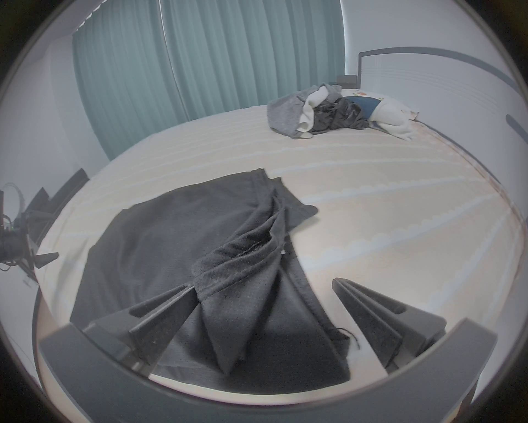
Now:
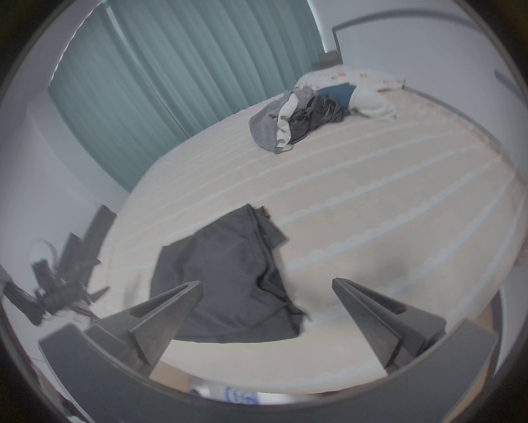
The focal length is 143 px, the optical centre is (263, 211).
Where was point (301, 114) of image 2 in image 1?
[328, 107]
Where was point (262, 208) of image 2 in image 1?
[279, 179]
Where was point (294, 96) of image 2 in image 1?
[324, 88]
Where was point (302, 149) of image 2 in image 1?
[323, 140]
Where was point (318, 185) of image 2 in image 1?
[349, 171]
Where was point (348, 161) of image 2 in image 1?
[375, 158]
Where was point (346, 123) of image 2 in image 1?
[366, 131]
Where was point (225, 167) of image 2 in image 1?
[229, 141]
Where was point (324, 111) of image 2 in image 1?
[347, 114]
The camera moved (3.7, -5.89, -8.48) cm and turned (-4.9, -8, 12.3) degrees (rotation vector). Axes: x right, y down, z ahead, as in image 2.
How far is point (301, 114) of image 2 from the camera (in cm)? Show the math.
In image 1: (328, 107)
Lens distortion: too large to triangulate
Estimated depth ~ 33.7 cm
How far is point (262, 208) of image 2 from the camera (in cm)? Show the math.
In image 1: (279, 179)
Lens distortion: small
Without the rotation = (279, 179) rotated by (4.9, 8, -12.3) degrees = (291, 160)
Shift in y = 160 - 208 = -48 px
Pixels from centre = 160 - 211 = -51 px
Depth = (focal length * move down - pixels from centre * move ahead) / shift = (143 * (-5.89) - (-51) * (-8.48)) / (-48) = (-842.27 - 432.48) / (-48) = -1274.75 / (-48) = 26.6 cm
